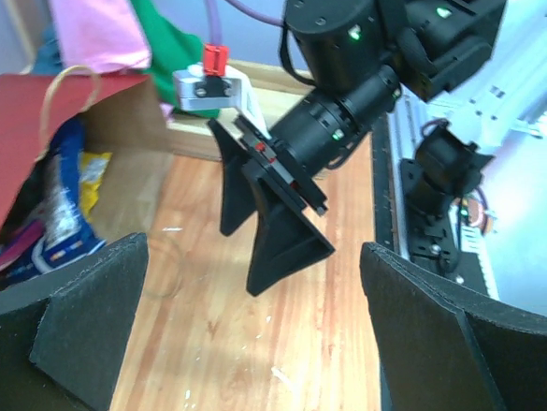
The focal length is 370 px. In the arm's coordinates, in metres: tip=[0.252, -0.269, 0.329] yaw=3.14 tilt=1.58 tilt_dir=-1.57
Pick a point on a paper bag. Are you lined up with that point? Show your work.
Paper bag: at (5, 149)
Going straight down, the gripper lands at: (243, 407)
Gap right in the picture ≈ -0.245 m
Gap up in the picture ≈ 0.183 m
Picture right, in the arm's axes = (cos(yaw), sin(yaw)) = (cos(3.14), sin(3.14)) = (-1.000, 0.002)
Picture up, in the arm's axes = (-sin(yaw), cos(yaw)) = (-0.002, -1.000)
Move = gap right × picture right + gap up × picture up = -0.245 × (-1.000, 0.002) + 0.183 × (-0.002, -1.000) = (0.245, -0.183) m
Goal = tip + move = (0.252, -0.269) + (0.245, -0.183) = (0.497, -0.452) m
Distance to move = √(0.245² + (-0.183)²) = 0.306 m
Lined up (within 0.02 m)? 0.306 ≥ 0.02, so no
